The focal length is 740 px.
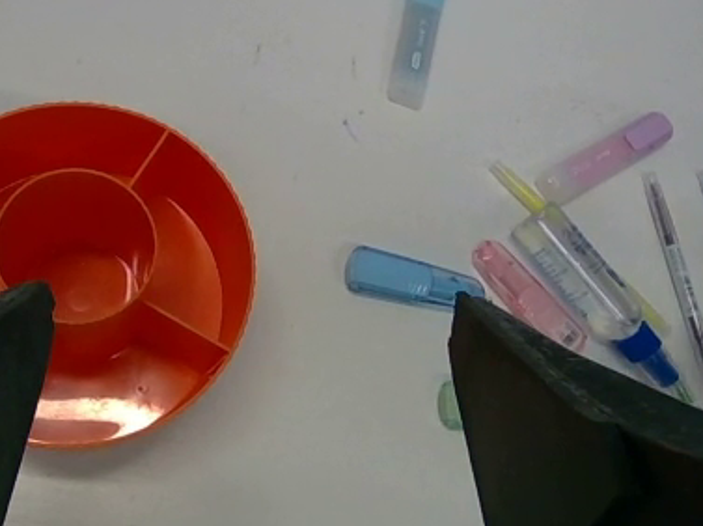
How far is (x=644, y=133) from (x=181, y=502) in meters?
0.384

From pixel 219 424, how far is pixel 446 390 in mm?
129

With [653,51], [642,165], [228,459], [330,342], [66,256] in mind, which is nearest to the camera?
[66,256]

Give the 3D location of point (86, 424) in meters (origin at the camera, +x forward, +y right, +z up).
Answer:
(0.352, -0.130, -0.079)

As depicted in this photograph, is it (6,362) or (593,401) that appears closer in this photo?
(593,401)

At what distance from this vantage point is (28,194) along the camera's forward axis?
27.0 cm

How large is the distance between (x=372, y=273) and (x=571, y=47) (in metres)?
0.249

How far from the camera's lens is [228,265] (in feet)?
1.166

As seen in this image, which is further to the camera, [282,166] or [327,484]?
[282,166]

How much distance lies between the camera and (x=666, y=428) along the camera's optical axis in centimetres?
8.3

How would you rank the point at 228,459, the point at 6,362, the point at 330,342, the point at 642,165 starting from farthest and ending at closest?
the point at 642,165 → the point at 330,342 → the point at 228,459 → the point at 6,362

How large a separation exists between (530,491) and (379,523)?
308 millimetres

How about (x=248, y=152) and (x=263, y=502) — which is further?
(x=248, y=152)

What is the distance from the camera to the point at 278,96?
1.478 ft

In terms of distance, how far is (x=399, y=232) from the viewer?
45.0 cm

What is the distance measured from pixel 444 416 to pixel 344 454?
0.202 feet

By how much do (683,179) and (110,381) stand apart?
41.1 cm

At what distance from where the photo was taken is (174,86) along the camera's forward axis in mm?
429

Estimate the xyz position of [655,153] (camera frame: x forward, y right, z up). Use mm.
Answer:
(534, 213, 78)

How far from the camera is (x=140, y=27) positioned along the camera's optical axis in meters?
0.433

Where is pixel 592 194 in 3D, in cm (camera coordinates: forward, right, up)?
(50.6, 16.0, 4.6)

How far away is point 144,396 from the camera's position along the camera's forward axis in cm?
36.2

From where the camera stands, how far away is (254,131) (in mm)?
438
